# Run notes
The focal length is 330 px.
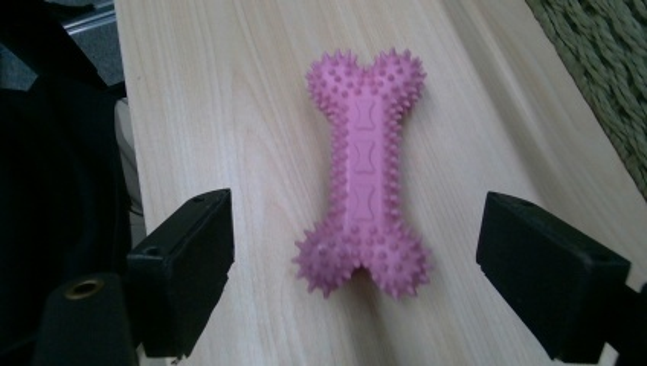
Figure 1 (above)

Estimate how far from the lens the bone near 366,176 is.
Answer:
14.4 cm.
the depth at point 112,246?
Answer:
24.6 cm.
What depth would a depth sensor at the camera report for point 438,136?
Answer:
17.4 cm.
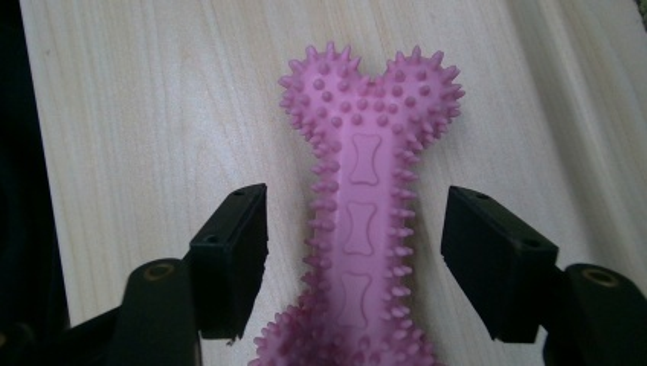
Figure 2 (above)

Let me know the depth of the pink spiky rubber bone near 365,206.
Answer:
9.9 cm.
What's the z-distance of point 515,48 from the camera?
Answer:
12.6 cm.
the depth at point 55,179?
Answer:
13.8 cm.
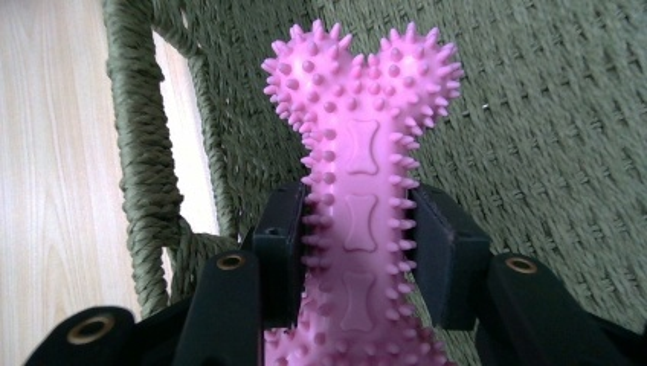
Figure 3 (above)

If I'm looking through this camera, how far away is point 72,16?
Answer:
27.4 cm.
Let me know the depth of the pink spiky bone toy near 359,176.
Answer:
7.7 cm.
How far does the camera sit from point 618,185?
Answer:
16.1 cm.
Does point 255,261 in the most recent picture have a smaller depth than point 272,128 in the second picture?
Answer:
Yes.
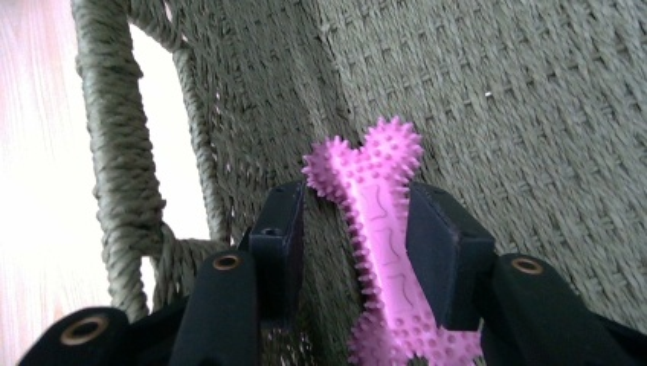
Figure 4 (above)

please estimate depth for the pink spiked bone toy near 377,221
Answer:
14.2 cm.
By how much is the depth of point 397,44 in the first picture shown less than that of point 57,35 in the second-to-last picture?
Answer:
8.2 cm.
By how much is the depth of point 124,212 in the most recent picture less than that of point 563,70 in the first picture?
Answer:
9.6 cm.
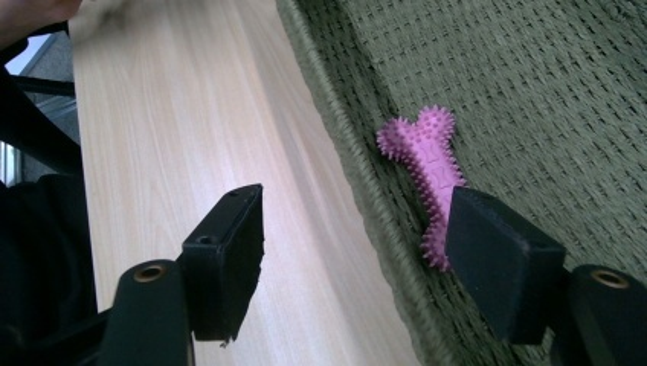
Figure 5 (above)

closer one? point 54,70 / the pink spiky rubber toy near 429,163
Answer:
The pink spiky rubber toy near 429,163.
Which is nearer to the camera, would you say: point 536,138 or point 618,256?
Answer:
Point 618,256.
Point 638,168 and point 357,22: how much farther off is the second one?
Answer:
8.7 cm.
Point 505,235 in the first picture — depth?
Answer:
8.5 cm.
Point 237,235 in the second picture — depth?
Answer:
7.1 cm.
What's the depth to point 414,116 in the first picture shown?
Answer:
17.8 cm.
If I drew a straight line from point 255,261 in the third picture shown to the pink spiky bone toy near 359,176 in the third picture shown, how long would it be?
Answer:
3.0 cm.
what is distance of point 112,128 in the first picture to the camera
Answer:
27.7 cm.
